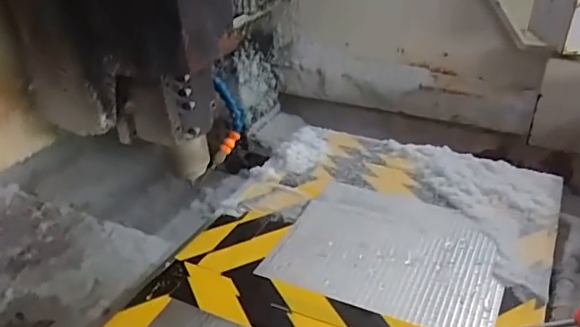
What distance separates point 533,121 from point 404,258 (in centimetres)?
48.0

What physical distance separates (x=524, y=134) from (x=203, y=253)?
73.1 cm

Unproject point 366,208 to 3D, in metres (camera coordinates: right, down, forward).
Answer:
(0.123, 0.073, 0.772)

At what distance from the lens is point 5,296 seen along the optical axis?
73.8 cm

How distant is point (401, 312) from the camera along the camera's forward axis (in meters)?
0.59

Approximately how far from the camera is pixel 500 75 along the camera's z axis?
1.02 m

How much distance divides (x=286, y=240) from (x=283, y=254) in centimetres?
3.1

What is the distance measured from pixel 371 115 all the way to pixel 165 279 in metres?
0.73

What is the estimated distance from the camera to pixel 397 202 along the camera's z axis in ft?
2.55

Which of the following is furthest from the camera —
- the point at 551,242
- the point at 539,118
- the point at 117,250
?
the point at 539,118

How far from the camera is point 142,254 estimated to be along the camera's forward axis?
0.79m

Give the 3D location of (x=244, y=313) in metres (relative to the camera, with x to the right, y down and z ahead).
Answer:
(-0.056, 0.188, 0.607)

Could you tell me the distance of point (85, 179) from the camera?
1.21 m

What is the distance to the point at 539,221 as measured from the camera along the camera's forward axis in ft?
2.33

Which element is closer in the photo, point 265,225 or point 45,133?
point 45,133

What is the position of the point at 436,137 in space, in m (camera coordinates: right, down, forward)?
(0.371, -0.065, 1.224)

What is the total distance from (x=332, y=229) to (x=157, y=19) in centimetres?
37.7

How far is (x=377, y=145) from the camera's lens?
92.2 cm

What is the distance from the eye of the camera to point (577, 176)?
0.99 meters

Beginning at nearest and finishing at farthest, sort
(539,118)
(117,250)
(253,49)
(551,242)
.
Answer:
(551,242) < (117,250) < (539,118) < (253,49)

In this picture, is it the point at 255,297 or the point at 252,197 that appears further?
the point at 252,197

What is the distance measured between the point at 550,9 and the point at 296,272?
62.3 cm

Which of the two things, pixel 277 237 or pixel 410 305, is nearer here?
pixel 410 305
